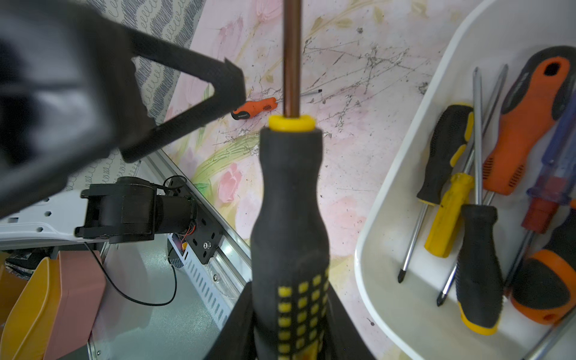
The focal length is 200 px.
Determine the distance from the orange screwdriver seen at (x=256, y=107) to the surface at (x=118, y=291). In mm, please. 566 mm
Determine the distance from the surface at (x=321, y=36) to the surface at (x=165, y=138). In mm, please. 273 mm
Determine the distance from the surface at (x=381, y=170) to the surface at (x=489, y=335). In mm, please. 149 mm
